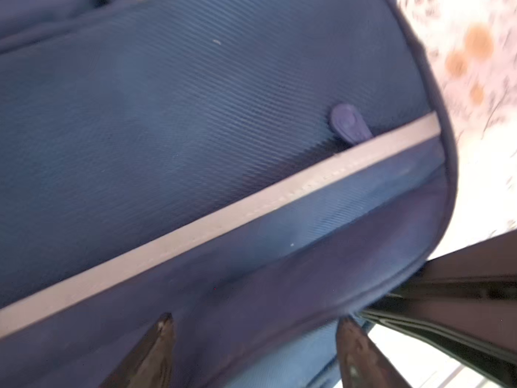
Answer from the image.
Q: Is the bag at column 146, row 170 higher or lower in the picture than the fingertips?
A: higher
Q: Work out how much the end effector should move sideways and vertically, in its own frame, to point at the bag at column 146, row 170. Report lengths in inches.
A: left by 1.8; up by 1.8
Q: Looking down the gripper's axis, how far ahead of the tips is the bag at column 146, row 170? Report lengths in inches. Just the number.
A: 1.3
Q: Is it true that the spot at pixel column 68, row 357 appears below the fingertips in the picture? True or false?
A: true
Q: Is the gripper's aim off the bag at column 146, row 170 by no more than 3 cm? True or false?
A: false
